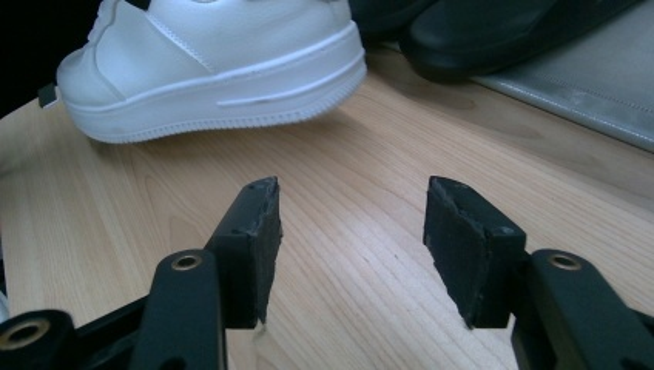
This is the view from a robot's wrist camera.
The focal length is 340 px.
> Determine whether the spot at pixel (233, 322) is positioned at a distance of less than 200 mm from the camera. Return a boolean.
True
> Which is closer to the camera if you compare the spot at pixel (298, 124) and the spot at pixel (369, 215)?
The spot at pixel (369, 215).
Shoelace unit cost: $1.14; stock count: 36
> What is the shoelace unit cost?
The shoelace unit cost is $1.14.
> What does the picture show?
A black two-fingered gripper is open over a light wood-grain surface, with a white sneaker, dark footwear and a flat grey item beyond it.
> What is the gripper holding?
Nothing; its jaws are empty.
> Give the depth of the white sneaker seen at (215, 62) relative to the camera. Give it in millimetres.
202 mm.
